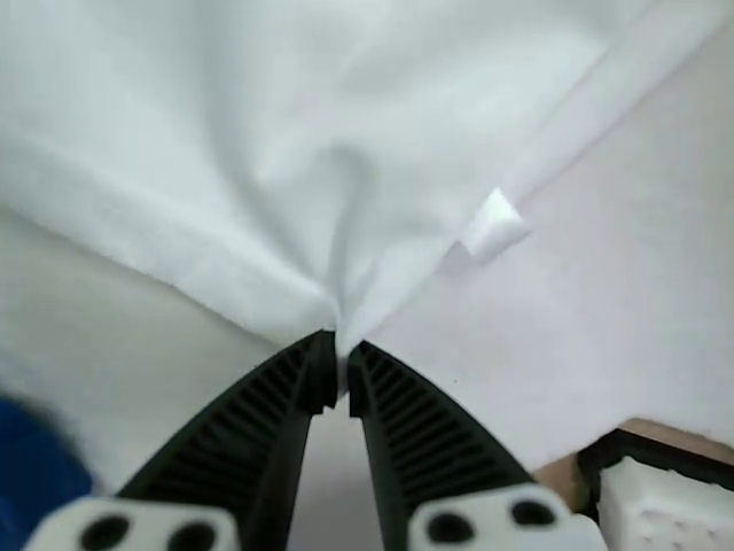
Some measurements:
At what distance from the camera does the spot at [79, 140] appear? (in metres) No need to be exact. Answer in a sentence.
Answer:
Measured from the camera, the spot at [79, 140] is 0.12 m away.
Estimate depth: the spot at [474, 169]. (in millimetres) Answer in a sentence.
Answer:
The depth of the spot at [474, 169] is 121 mm.
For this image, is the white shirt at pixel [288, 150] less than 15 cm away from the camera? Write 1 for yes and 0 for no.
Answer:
1
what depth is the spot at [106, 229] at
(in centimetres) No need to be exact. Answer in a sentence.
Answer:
The spot at [106, 229] lies at roughly 13 cm from the camera.
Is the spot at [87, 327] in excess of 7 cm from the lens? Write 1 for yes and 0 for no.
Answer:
1
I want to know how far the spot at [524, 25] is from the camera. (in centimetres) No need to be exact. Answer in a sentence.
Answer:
The camera is separated from the spot at [524, 25] by 11 cm.
